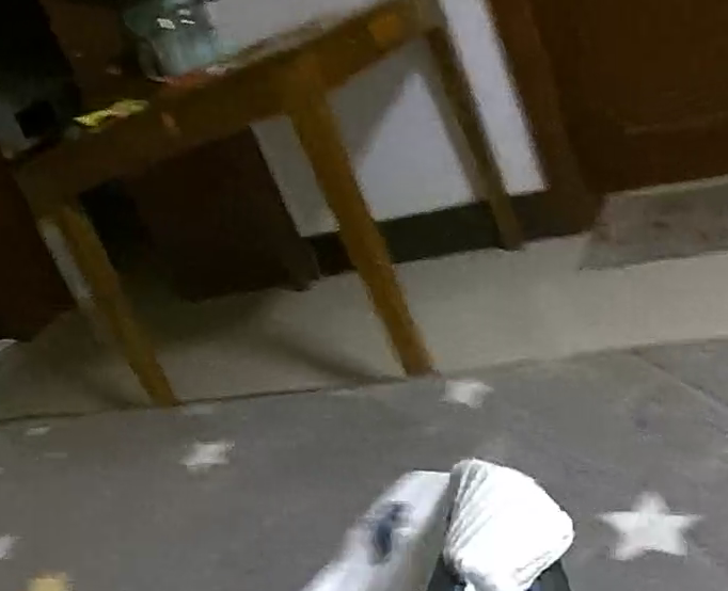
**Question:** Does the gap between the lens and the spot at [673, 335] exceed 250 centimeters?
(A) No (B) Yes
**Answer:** (A) No

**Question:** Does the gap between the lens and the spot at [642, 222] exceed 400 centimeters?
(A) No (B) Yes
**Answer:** (A) No

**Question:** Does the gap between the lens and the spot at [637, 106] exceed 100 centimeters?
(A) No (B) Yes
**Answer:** (B) Yes

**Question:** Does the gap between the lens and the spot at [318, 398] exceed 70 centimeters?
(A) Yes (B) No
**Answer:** (B) No

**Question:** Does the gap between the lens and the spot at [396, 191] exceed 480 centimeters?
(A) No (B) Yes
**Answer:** (A) No

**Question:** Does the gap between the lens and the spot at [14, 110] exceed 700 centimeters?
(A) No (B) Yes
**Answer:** (A) No

